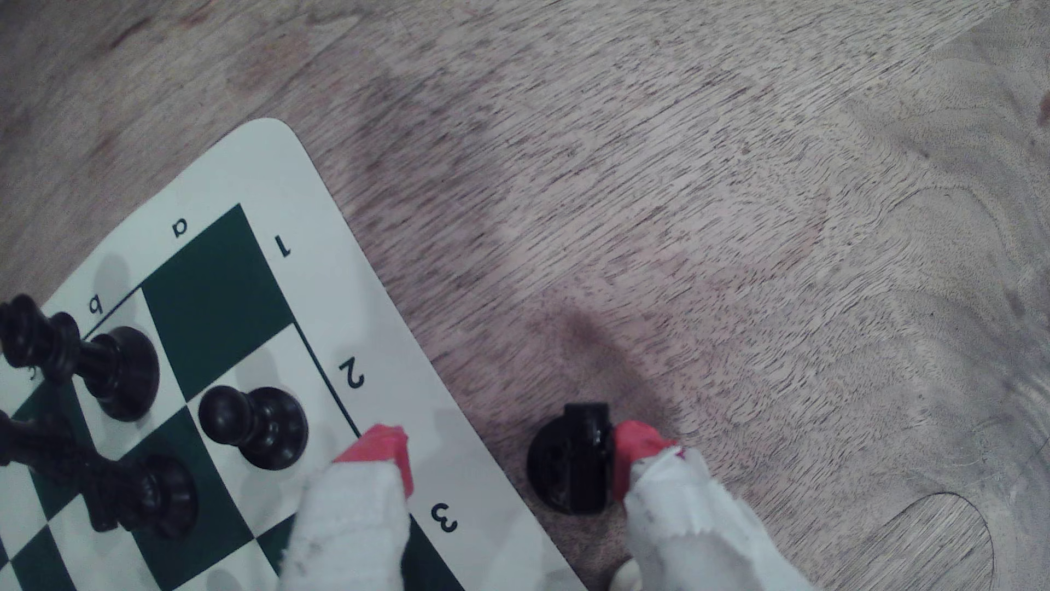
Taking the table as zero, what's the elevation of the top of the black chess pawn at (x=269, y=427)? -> ~3.1 cm
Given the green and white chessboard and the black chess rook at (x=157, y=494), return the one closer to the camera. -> The black chess rook
